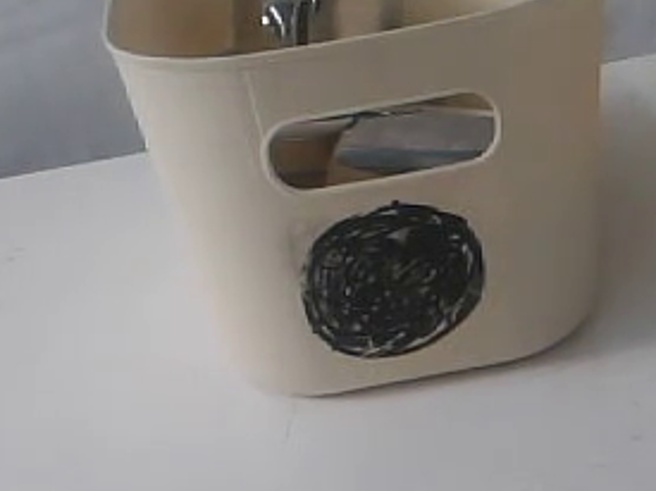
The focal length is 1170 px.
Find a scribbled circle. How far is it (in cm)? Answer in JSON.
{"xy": [394, 272], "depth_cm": 45.5}
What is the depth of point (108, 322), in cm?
57.1
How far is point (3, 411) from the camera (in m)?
0.522
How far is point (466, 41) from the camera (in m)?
0.409
